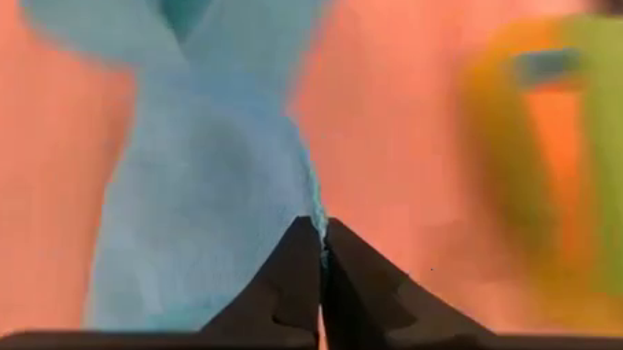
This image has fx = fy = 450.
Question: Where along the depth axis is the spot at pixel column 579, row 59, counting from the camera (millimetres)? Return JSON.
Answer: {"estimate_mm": 342}

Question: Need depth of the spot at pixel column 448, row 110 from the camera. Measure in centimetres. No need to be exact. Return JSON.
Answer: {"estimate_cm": 40}

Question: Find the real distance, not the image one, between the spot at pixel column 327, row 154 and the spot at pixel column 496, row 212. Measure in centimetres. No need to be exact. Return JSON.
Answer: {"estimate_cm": 15}

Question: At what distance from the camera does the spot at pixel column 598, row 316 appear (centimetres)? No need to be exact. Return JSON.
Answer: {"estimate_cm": 35}

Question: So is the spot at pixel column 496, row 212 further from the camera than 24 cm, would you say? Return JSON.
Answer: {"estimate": true}

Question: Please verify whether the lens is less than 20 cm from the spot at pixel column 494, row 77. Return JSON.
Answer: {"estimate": false}

